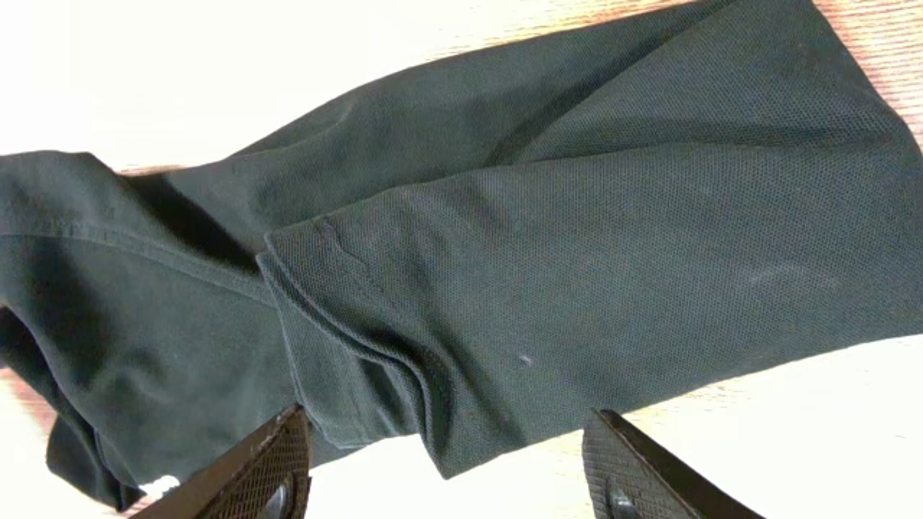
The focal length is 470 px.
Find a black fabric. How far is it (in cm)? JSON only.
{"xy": [587, 221], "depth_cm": 16.9}
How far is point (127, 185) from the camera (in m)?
0.241
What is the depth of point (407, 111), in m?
0.199
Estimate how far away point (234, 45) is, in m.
0.219
